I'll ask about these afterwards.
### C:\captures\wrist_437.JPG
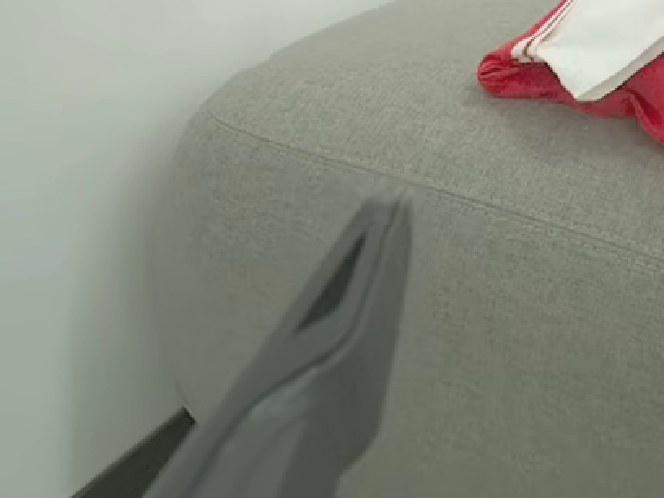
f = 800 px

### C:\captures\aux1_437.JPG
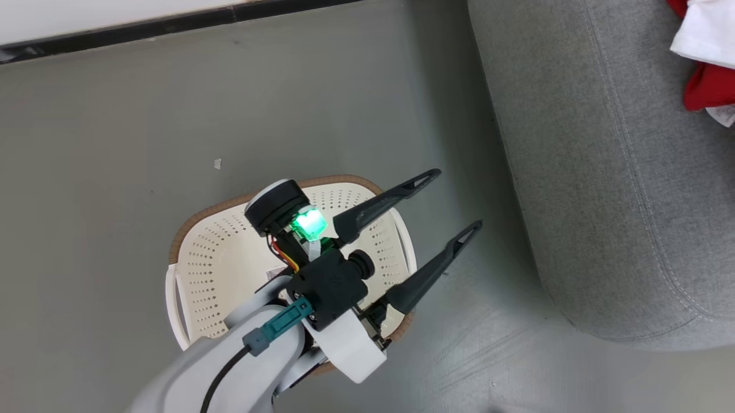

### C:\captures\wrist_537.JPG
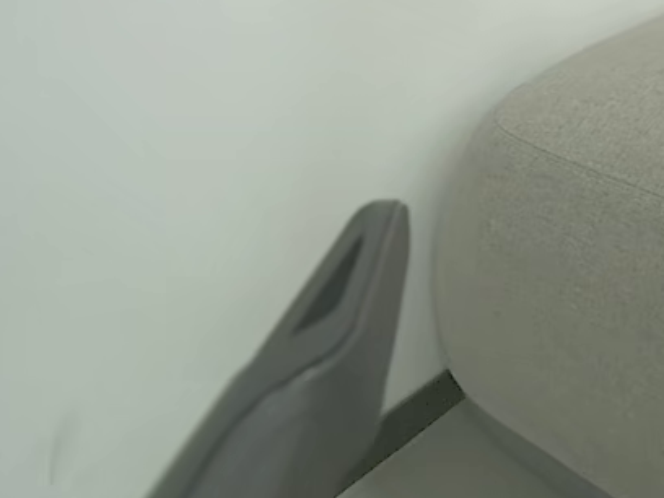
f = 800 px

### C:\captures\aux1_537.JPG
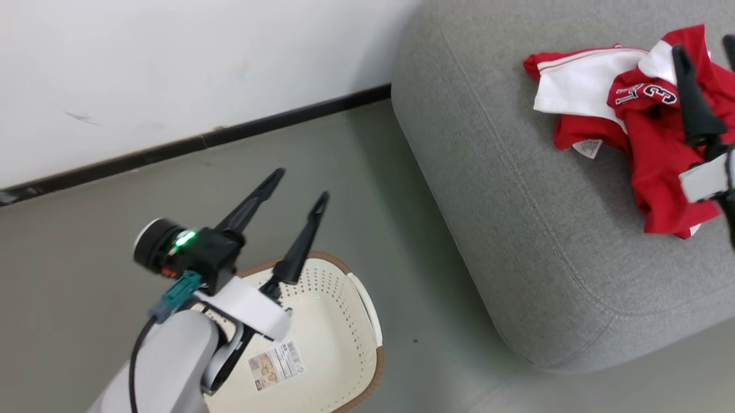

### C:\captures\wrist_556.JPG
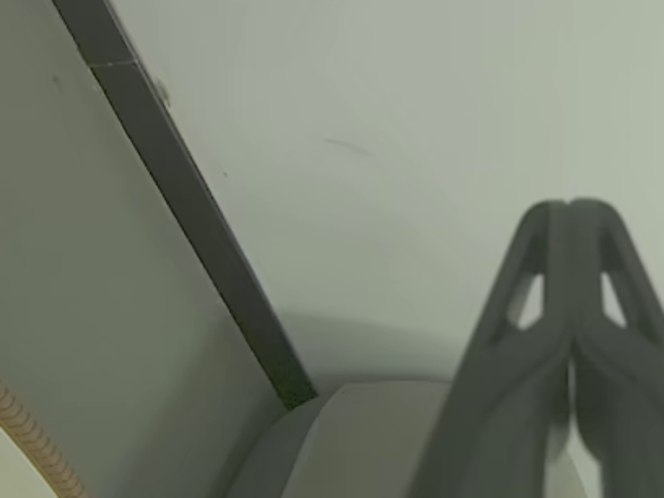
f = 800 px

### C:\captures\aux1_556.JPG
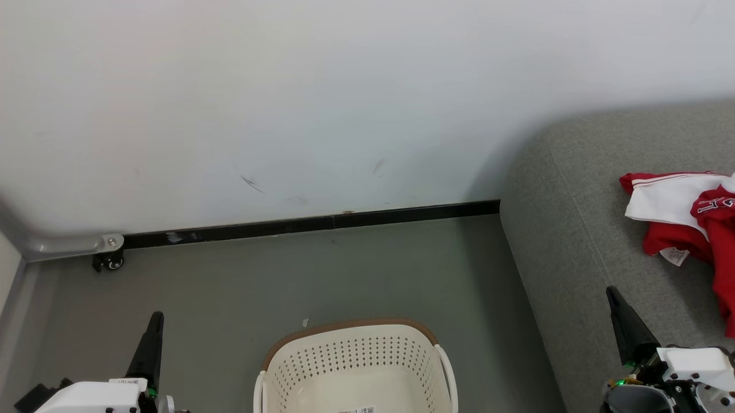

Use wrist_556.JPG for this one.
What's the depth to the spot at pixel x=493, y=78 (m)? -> That's 0.583 m.
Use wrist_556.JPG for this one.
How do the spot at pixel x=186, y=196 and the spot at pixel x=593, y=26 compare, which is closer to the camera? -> The spot at pixel x=593, y=26 is closer.
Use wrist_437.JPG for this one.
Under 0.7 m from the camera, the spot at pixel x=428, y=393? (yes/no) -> yes
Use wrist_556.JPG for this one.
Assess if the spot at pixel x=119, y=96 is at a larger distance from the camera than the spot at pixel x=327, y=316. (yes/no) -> no
